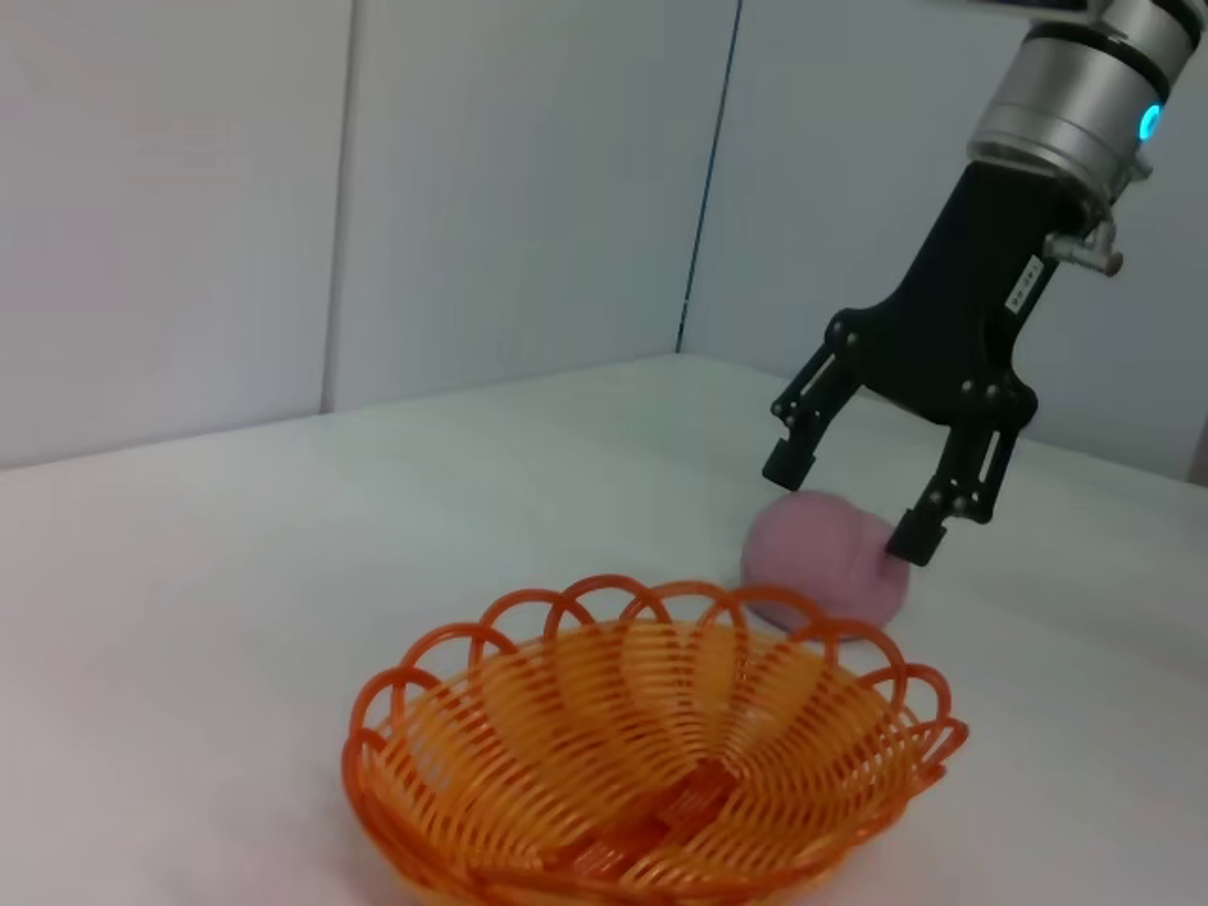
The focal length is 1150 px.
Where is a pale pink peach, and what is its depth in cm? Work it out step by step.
Position in the image: (812, 555)
Edge pixels: (752, 526), (907, 580)
Apparent size = √((907 − 752)² + (580 − 526)²) = 164 px
Real size ≈ 6.4 cm
Distance from the camera = focal length × real size ÷ apparent size = 1150 × 6.4 ÷ 164 = 44.9 cm
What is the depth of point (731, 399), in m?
0.837
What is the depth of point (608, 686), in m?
0.345
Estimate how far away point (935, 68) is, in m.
0.837
